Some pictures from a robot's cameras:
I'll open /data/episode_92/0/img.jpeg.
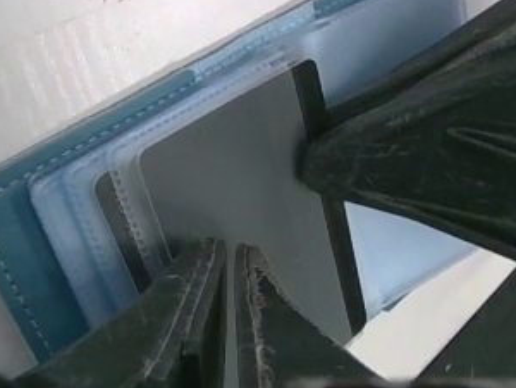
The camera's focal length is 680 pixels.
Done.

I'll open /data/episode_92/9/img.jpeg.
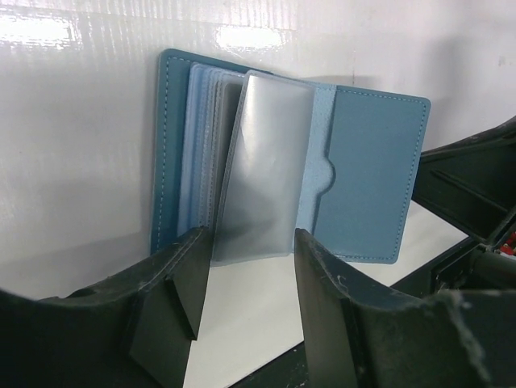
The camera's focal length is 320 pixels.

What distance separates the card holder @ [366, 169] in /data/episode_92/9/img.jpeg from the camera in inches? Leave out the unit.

6.7

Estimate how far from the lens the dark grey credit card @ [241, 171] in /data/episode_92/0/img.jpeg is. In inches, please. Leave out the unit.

6.4

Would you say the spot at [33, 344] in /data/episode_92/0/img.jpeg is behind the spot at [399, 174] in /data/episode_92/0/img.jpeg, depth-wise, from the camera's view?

no

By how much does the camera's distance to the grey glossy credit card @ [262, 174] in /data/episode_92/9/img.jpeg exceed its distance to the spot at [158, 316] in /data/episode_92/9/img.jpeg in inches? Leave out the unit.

3.0

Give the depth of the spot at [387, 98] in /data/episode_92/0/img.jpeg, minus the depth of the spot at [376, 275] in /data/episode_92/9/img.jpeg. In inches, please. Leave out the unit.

-4.6

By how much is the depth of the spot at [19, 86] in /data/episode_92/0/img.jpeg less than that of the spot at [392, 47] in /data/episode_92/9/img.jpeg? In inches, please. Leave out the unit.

3.5

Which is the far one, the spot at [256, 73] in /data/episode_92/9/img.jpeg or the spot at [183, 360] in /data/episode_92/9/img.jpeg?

spot at [256, 73] in /data/episode_92/9/img.jpeg

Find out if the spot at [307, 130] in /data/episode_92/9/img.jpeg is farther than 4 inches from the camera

yes

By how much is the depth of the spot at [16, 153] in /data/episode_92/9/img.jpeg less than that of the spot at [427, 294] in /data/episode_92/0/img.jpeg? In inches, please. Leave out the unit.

5.4

